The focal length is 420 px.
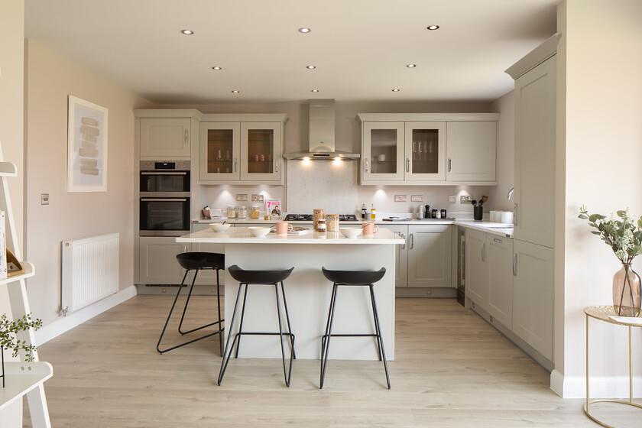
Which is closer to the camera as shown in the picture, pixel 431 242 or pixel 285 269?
pixel 285 269

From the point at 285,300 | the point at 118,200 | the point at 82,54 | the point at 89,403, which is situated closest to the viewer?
the point at 89,403

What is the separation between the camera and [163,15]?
2893 mm

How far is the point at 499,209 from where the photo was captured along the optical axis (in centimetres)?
525

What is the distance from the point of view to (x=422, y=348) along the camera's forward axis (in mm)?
3359

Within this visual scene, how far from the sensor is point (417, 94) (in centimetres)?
501

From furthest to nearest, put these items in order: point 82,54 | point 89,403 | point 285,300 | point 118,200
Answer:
1. point 118,200
2. point 82,54
3. point 285,300
4. point 89,403

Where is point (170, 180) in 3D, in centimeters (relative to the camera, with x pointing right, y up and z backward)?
(-185, 41, -511)

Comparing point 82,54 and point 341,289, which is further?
point 82,54

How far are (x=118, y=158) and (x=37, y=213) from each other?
145cm

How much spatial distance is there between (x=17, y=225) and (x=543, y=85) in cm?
323

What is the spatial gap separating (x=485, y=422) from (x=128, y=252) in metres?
4.24

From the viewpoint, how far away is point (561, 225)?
8.38 ft

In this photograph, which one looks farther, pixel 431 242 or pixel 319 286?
pixel 431 242

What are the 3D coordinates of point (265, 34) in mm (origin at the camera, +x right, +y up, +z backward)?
(-427, 1388, -3203)

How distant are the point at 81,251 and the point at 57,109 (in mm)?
1289

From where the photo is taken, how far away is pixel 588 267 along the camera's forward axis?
2523 millimetres

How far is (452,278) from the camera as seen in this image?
5.06m

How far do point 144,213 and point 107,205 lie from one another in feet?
2.01

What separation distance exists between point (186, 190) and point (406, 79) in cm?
289

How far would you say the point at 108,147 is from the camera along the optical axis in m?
4.47

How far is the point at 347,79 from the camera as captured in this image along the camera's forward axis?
4.41 metres

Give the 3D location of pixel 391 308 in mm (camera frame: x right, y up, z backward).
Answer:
(525, -701, -3086)
